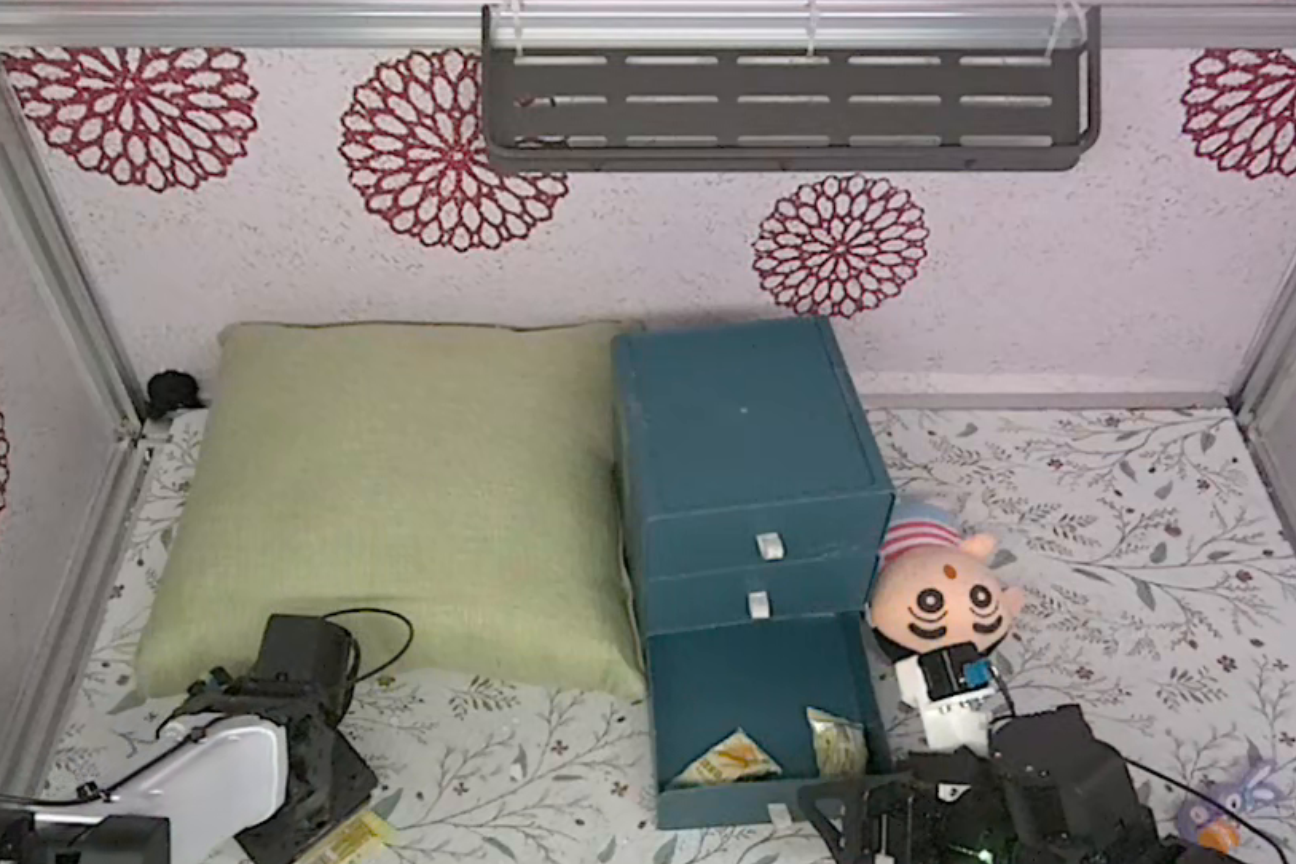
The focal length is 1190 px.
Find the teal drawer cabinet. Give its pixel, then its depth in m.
(754, 467), 0.894 m
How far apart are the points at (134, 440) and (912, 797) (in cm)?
91.8
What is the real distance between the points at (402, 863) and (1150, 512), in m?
0.771
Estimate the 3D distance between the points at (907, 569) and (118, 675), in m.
0.688
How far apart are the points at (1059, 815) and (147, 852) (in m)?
0.448
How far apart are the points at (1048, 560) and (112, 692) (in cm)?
85.2
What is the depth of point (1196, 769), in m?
0.977
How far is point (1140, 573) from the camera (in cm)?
110.9
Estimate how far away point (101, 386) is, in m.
1.232
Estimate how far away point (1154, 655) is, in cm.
104.8
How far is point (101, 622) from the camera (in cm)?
108.9
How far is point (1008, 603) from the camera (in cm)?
100.4
